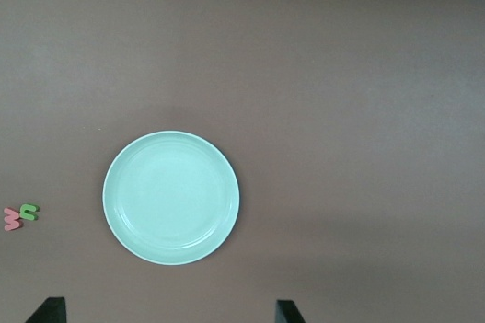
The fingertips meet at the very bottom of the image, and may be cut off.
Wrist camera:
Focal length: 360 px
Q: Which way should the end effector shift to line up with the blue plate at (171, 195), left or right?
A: left
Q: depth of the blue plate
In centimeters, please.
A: 53.7 cm
